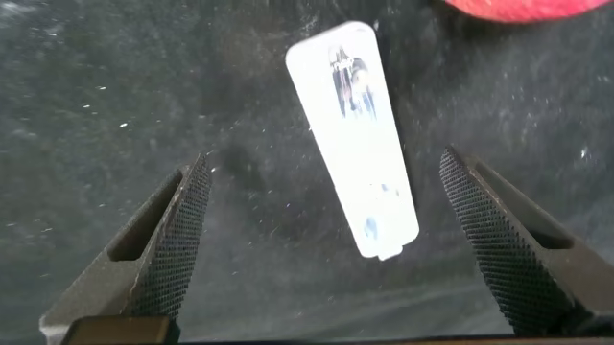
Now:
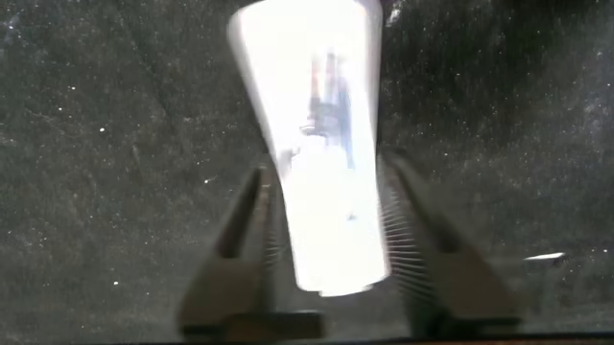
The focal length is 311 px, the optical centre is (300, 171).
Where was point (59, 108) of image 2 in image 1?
[86, 106]
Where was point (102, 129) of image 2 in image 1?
[124, 124]
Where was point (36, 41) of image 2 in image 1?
[76, 47]
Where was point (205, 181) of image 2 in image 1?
[212, 171]
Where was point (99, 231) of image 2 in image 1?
[105, 220]
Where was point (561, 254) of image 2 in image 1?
hidden
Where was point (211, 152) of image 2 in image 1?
[219, 145]
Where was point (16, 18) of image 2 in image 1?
[61, 27]
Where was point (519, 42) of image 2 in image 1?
[455, 64]
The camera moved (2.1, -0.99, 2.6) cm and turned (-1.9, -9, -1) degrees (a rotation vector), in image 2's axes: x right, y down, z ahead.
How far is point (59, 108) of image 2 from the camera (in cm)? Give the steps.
Match in image 1: (86, 106)
Lens distortion: small
Without the rotation = (86, 106) rotated by (1.9, 9, 1) degrees = (151, 98)
Disparity in x = 151 - 59 = 92 px
Pixels from centre = 151 - 300 = -149 px
Depth = (focal length × move right - pixels from centre × move ahead) / disparity = (311 × 2.1 - (-149) × 2.6) / 92 = (653.1 - (-387.4)) / 92 = 1040.5 / 92 = 11.3 cm
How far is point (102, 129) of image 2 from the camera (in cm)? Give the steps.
Match in image 1: (124, 124)
Lens distortion: small
Without the rotation = (124, 124) rotated by (1.9, 9, 1) degrees = (184, 115)
Disparity in x = 184 - 102 = 82 px
Pixels from centre = 184 - 300 = -116 px
Depth = (focal length × move right - pixels from centre × move ahead) / disparity = (311 × 2.1 - (-116) × 2.6) / 82 = (653.1 - (-301.6)) / 82 = 954.7 / 82 = 11.6 cm
